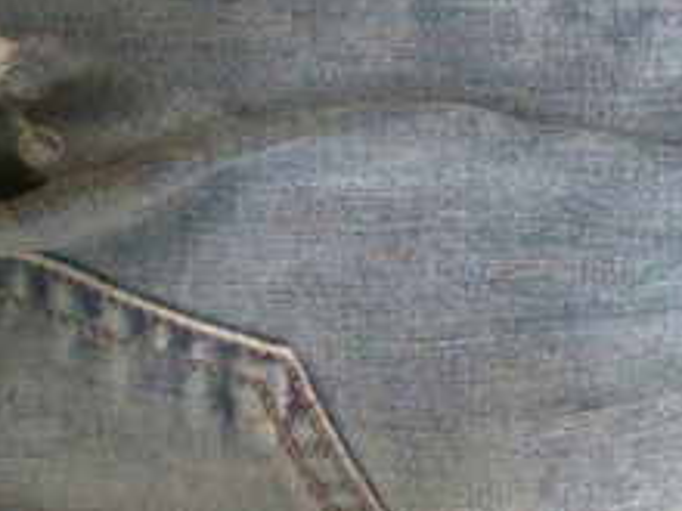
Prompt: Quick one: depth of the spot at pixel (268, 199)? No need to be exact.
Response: 0.18 m

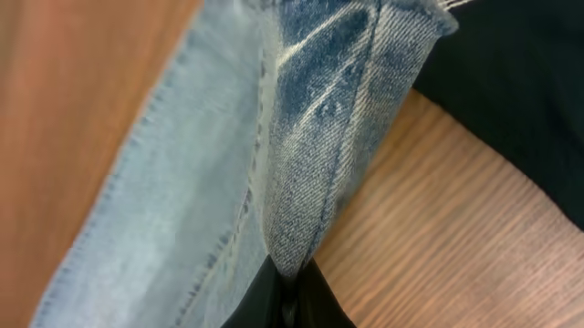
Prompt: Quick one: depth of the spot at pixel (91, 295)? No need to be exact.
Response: 0.35 m

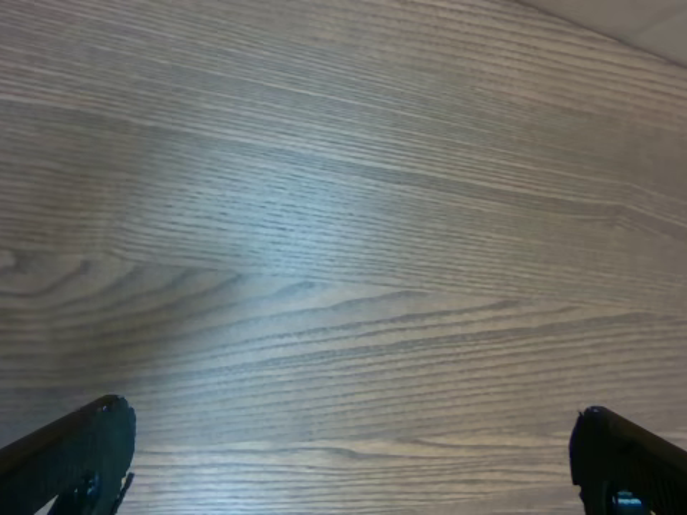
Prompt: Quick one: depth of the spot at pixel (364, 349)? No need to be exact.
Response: 0.36 m

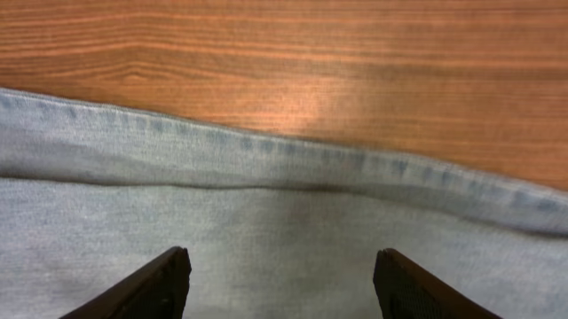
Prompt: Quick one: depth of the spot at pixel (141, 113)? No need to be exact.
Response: 0.20 m

